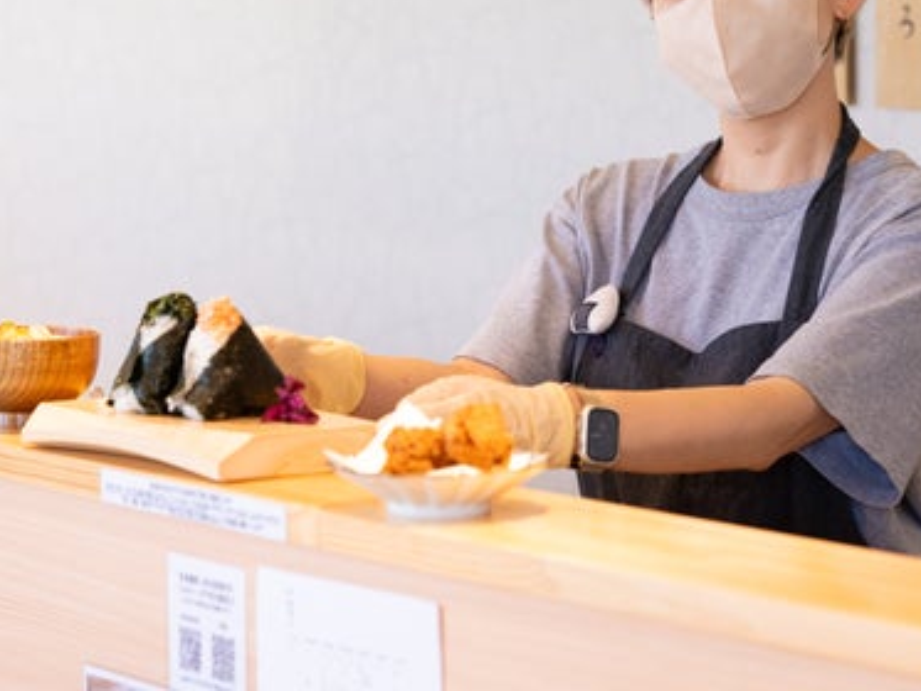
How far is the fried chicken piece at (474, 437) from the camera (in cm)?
179.1
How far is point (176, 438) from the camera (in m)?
1.980
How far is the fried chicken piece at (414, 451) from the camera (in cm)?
178.0
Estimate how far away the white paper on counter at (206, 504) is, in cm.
191.4
